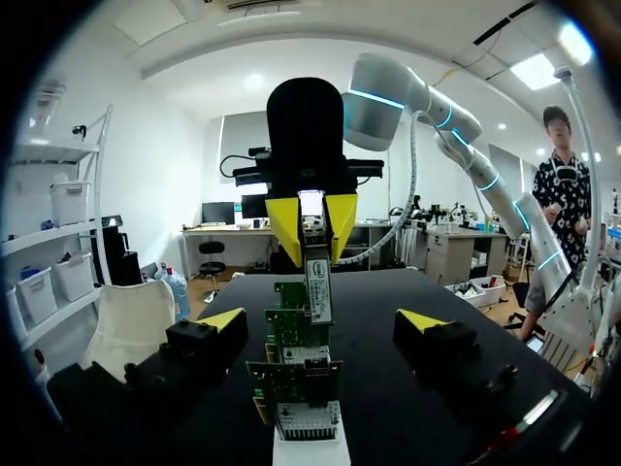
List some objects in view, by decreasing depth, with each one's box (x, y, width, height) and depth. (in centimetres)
computer monitor: [202, 202, 33, 22], 290.4 cm
computer monitor: [242, 194, 27, 24], 266.7 cm
black stool: [198, 241, 28, 63], 190.3 cm
grey cabinet: [424, 228, 83, 57], 168.2 cm
plastic water bottle: [163, 267, 27, 54], 151.6 cm
white storage bin: [444, 283, 42, 24], 146.8 cm
green circuit board: [246, 361, 97, 45], 11.4 cm

